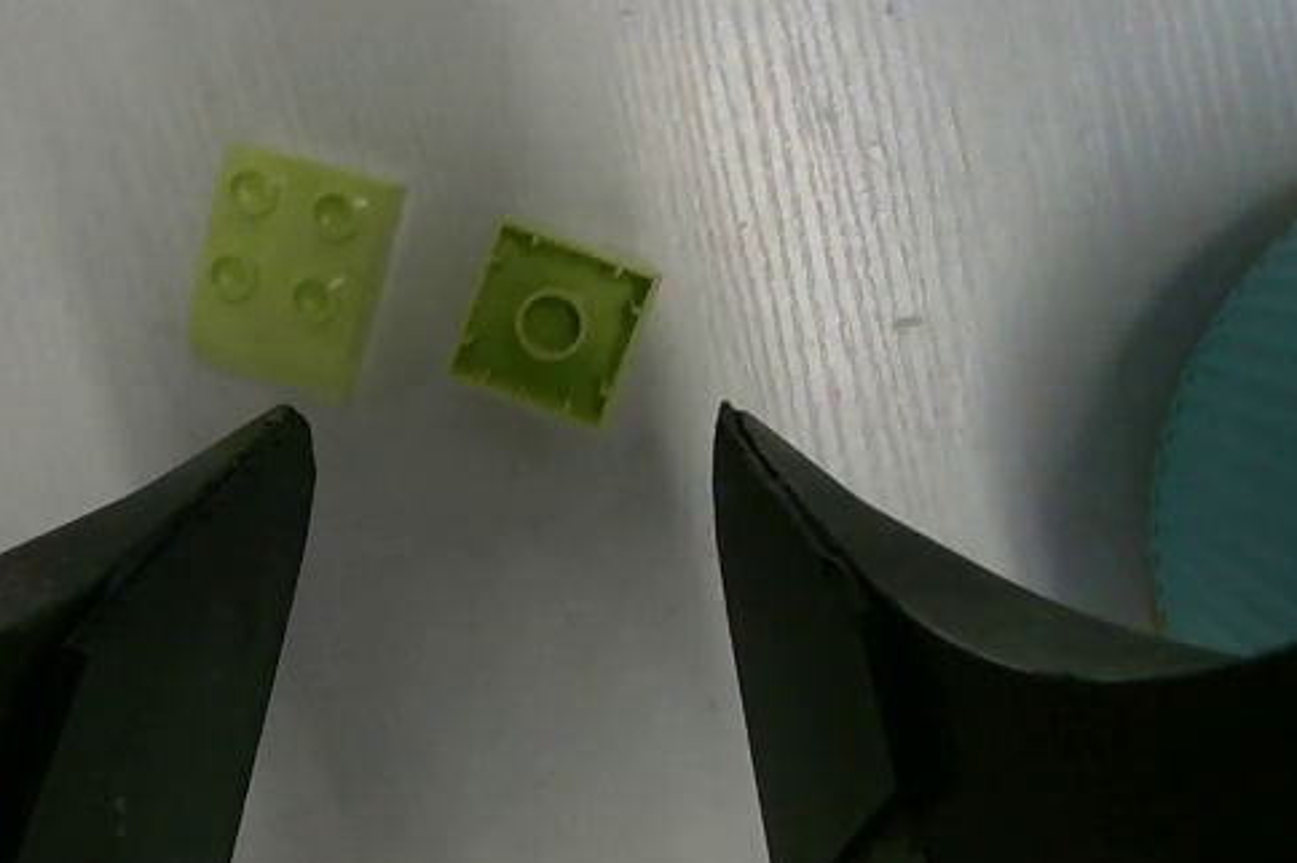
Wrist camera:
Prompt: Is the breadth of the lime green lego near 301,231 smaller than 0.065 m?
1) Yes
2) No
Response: 1

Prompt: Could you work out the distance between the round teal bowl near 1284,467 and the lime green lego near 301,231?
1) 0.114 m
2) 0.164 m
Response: 2

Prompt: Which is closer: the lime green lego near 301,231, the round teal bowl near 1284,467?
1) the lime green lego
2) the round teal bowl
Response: 2

